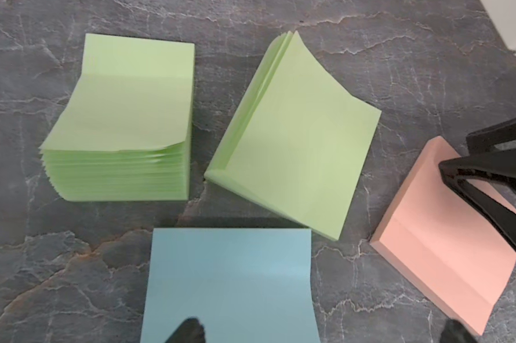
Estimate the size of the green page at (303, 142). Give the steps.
Real size ~ 7.5 cm
Edge pixels: (270, 208), (335, 79)
Size in the image = sqrt((335 - 270)**2 + (208 - 79)**2) = 144 px
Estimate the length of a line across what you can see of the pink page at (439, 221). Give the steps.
Real size ~ 8.1 cm
Edge pixels: (401, 187), (506, 282)
Size in the image = sqrt((506 - 401)**2 + (282 - 187)**2) = 142 px
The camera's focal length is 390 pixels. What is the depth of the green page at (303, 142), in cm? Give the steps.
Distance = focal length * real size / size in the image = 390 * 7.5 / 144 = 20.3 cm
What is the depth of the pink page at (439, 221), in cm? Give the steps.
Distance = focal length * real size / size in the image = 390 * 8.1 / 142 = 22.2 cm
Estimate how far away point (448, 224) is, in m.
0.23
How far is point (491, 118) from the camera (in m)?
0.27
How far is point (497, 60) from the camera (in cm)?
28.2
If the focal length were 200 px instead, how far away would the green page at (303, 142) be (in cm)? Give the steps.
Distance = focal length * real size / size in the image = 200 * 7.5 / 144 = 10.4 cm
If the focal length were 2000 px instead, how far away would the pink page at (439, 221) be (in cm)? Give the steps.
Distance = focal length * real size / size in the image = 2000 * 8.1 / 142 = 114.1 cm
